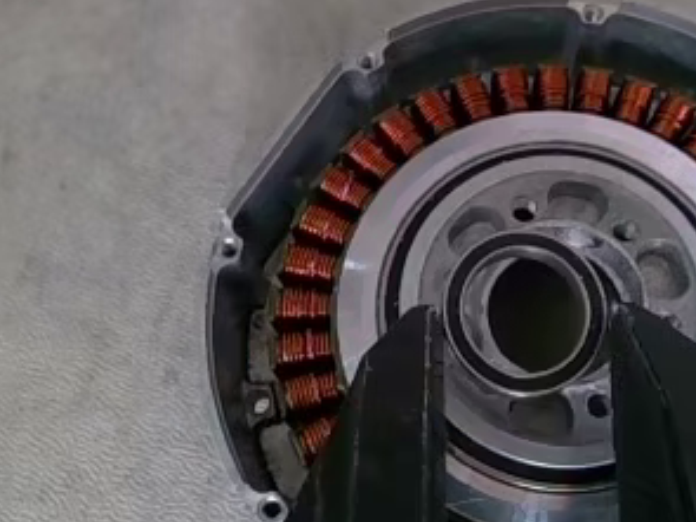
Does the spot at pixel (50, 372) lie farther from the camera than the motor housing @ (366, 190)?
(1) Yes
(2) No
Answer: (1) Yes
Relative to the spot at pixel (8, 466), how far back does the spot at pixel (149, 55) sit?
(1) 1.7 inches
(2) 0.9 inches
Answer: (2) 0.9 inches
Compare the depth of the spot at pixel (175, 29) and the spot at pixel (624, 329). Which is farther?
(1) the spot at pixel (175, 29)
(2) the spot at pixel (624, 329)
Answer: (1) the spot at pixel (175, 29)
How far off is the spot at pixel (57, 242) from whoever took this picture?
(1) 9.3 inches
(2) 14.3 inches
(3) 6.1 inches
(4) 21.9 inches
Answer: (3) 6.1 inches
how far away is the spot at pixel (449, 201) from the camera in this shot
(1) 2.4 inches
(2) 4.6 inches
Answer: (2) 4.6 inches
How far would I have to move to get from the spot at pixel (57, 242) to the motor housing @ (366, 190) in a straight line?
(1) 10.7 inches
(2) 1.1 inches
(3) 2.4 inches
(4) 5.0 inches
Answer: (3) 2.4 inches
